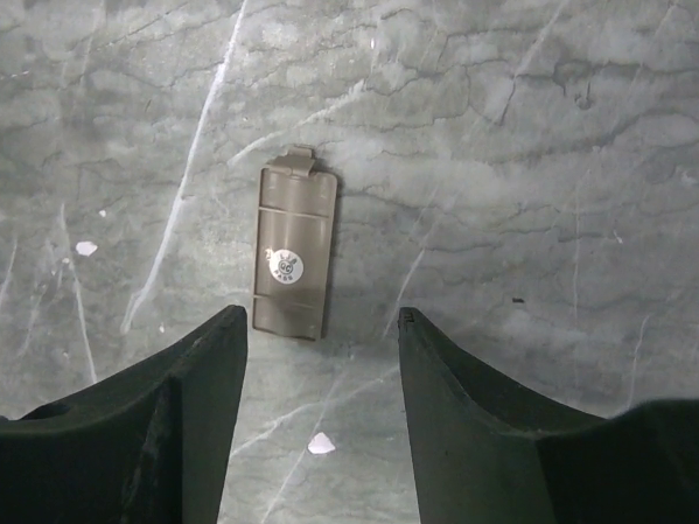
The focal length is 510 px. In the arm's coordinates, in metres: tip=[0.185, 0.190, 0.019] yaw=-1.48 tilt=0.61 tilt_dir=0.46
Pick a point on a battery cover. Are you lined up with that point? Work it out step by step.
Battery cover: pixel (294, 251)
Going straight down, the gripper lands at: (329, 302)
Gap right in the image ≈ -0.011 m
Gap up in the image ≈ 0.016 m
Image right, in the arm's axes = (cos(yaw), sin(yaw)) = (cos(-1.48), sin(-1.48)) = (0.091, -0.996)
Image up, in the arm's axes = (-sin(yaw), cos(yaw)) = (0.996, 0.091)
Move = gap right * image right + gap up * image up = -0.011 * (0.091, -0.996) + 0.016 * (0.996, 0.091) = (0.015, 0.012) m
Target = tip + move = (0.185, 0.190) + (0.015, 0.012) = (0.200, 0.202) m
Length of the move = sqrt(0.015^2 + 0.012^2) = 0.019 m
Lined up (within 0.02 m)? 0.019 < 0.02, so yes
